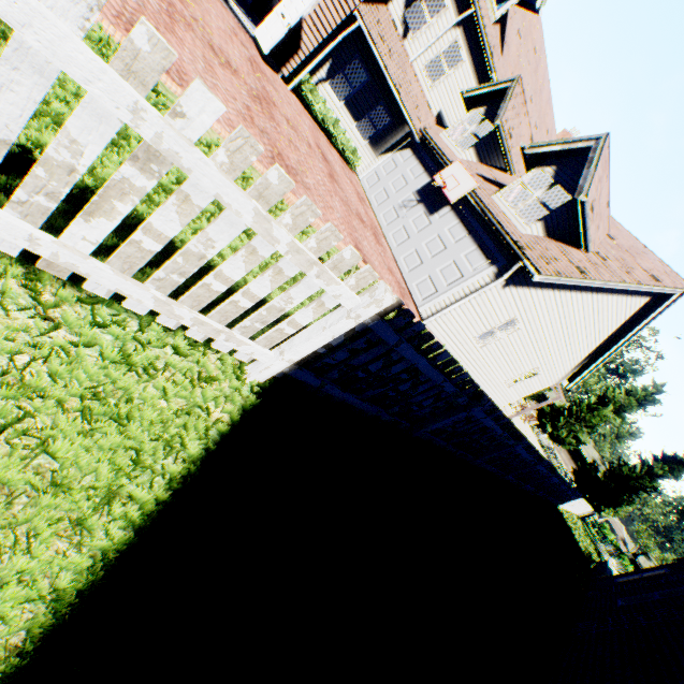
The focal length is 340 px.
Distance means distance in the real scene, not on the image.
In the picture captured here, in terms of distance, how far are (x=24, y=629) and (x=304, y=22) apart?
15482 mm

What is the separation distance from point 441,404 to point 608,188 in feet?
39.1

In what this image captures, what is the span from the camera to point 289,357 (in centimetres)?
259

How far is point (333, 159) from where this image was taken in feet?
44.0

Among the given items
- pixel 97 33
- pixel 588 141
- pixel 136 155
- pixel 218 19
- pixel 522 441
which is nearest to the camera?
pixel 136 155

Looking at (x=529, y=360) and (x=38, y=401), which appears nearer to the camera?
(x=38, y=401)

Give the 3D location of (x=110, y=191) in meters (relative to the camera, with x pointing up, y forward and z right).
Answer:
(0.66, 1.49, -1.01)

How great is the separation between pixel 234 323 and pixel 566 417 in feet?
150

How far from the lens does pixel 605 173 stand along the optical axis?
417 inches

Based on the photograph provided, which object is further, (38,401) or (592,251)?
(592,251)

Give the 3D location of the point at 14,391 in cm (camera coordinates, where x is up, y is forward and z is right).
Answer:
(-21, 145, -139)

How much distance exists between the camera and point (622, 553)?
49676mm

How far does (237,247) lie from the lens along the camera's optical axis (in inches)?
150

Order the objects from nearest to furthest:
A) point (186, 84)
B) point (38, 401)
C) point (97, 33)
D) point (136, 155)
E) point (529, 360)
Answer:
point (136, 155), point (38, 401), point (97, 33), point (186, 84), point (529, 360)

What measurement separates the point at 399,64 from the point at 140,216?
49.0 ft

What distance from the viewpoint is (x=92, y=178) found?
98.1 inches

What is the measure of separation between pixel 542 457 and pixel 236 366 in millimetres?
8082

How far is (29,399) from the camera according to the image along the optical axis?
154cm

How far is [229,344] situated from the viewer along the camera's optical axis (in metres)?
2.40

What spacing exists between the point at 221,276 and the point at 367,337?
1238 millimetres

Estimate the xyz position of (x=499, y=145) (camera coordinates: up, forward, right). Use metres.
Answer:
(7.61, 13.30, 6.10)

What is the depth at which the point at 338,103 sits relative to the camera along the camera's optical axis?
14.5 m

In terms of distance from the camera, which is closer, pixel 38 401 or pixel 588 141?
pixel 38 401
